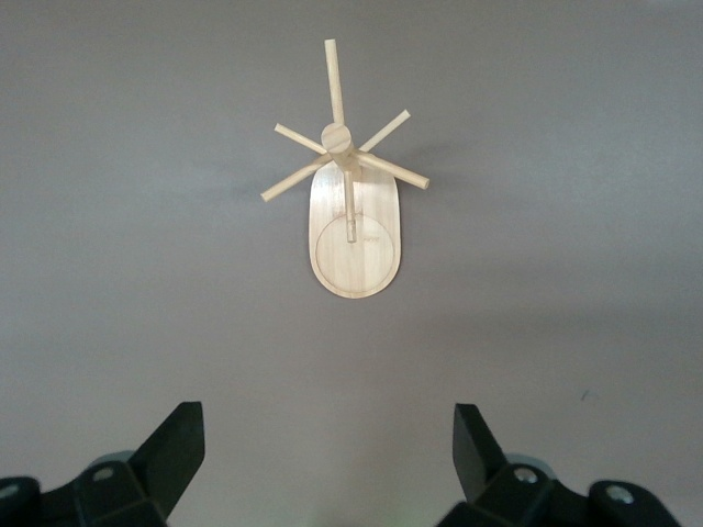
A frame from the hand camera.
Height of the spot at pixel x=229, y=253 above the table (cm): 0.0
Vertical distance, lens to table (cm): 65.1
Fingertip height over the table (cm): 49.5
